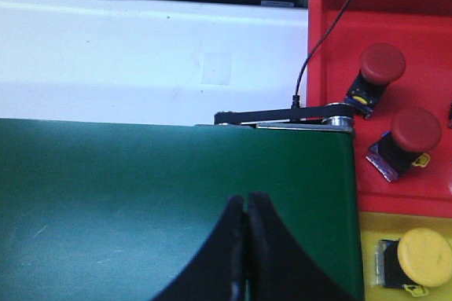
Operator: Suppose the arm on whichever side of the frame is closer handles the yellow button at pixel (427,259). Is that the right-side arm?
Robot: yes
Operator: If you counted objects on each side of the photo's vertical midline, which side's count, left or right, would leave out the yellow tray at pixel (446,300)?
Robot: left
Operator: If the camera were level and pointing due north, would the red button at pixel (382,61) be toward the east or west?
Robot: east
